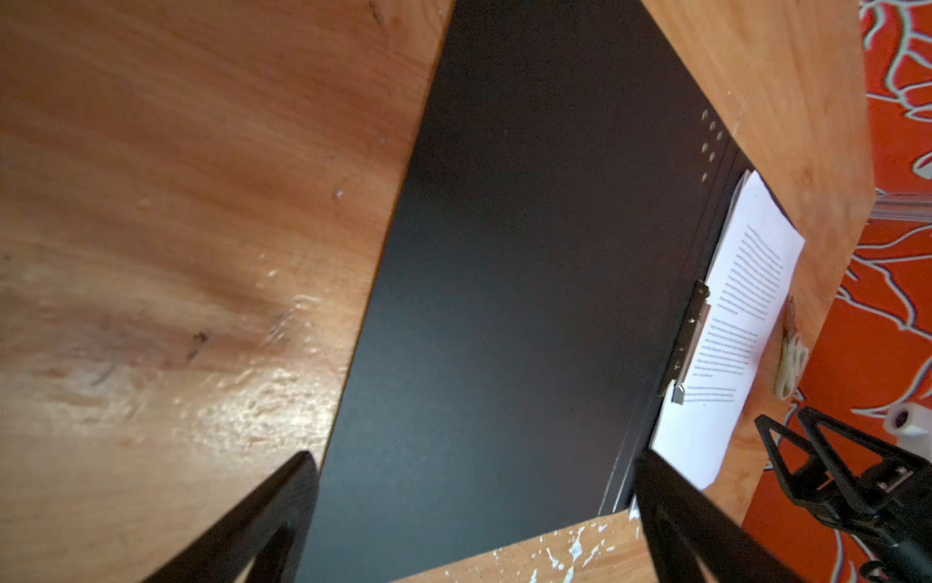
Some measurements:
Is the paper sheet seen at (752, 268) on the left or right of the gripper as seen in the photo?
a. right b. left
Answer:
a
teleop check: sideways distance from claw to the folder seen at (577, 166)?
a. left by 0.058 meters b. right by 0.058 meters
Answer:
b
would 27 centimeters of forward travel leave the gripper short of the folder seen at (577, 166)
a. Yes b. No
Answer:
b
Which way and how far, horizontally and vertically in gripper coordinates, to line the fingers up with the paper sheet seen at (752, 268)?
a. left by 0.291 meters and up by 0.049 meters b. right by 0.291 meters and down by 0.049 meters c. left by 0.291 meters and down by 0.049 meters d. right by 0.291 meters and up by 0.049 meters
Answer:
b
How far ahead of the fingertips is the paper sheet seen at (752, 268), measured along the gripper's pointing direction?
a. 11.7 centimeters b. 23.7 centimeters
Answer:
b
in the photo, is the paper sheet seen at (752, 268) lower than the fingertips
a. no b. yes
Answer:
a
